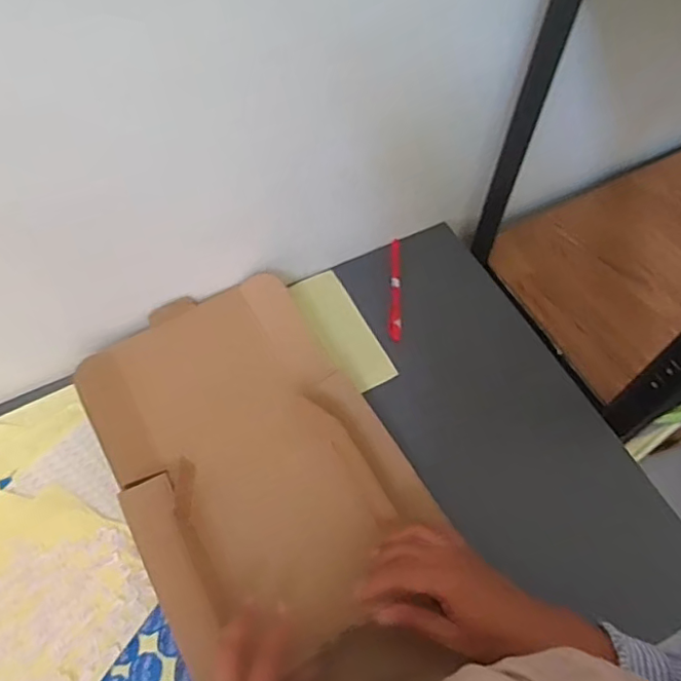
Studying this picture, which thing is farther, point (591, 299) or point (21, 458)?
point (591, 299)

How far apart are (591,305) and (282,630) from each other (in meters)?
0.517

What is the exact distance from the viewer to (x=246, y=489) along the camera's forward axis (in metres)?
0.562

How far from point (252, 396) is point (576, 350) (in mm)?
379

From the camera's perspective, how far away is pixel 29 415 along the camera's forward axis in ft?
2.032

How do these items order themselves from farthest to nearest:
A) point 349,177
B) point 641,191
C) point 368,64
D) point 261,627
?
point 641,191
point 349,177
point 368,64
point 261,627

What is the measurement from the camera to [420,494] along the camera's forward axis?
0.546m

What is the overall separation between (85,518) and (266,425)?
0.636ft

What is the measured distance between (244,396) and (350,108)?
324mm

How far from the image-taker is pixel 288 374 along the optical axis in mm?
605

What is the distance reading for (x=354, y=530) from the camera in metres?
0.536

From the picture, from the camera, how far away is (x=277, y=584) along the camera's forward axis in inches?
20.53

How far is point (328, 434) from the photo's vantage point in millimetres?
568

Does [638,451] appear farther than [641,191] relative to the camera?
Yes

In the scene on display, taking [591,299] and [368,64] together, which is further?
[591,299]

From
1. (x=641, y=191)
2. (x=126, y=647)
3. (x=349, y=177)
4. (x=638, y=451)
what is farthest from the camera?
(x=638, y=451)

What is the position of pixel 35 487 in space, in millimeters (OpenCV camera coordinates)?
(-303, 144, 584)

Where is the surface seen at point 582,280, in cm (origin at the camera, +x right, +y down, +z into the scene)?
(30.1, -7.6, 74.0)

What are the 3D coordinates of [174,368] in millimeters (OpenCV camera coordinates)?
(-174, 27, 616)

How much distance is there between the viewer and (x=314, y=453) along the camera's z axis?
1.863 ft

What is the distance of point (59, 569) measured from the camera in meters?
0.546

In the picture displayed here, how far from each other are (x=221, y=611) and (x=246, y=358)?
0.244 metres

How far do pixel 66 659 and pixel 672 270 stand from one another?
0.785 meters
